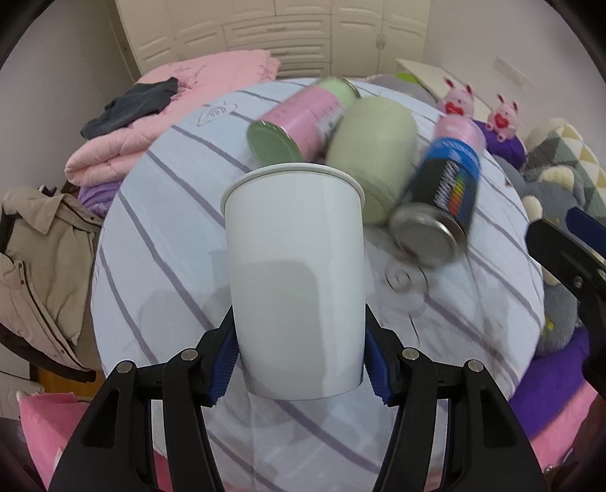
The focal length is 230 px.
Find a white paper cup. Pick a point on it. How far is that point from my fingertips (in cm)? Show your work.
Where the fingertips would meet: at (297, 309), depth: about 13.1 cm
White paper cup: at (293, 219), depth: about 8.0 cm
Ahead = object depth - fingertip depth = 8.0 - 13.1 = -5.1 cm
Right of the fingertips: about -0.1 cm
Down from the fingertips: about -4.5 cm
Straight-line distance = sqrt(ahead^2 + right^2 + down^2) = sqrt((-5.1)^2 + (-0.1)^2 + (-4.5)^2) = 6.8 cm
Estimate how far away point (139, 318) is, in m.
0.160
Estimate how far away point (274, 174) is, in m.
0.084
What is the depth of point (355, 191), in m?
0.097
